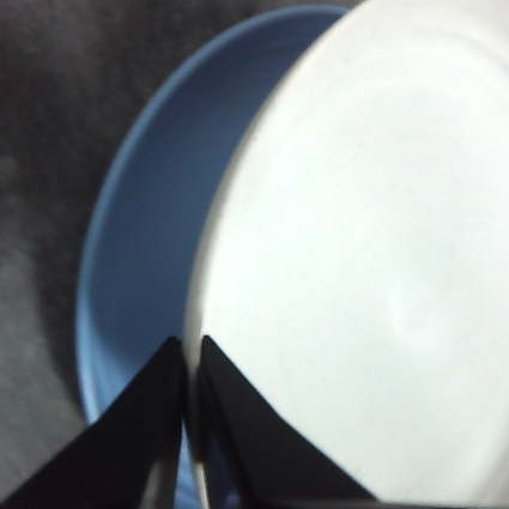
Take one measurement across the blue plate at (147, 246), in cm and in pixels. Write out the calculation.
True span: about 13.9 cm
Edge pixels: (79, 381), (264, 15)
Span in the image = sqrt((264 - 79)^2 + (381 - 15)^2) = 410 px
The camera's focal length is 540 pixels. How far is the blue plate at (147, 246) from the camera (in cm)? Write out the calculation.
Distance = focal length * true span / span in the image = 540 * 13.9 / 410 = 18.3 cm
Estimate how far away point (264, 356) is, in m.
0.137
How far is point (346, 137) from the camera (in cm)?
14.7
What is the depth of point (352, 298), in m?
0.157
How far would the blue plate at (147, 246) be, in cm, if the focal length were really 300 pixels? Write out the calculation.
Distance = focal length * true span / span in the image = 300 * 13.9 / 410 = 10.2 cm
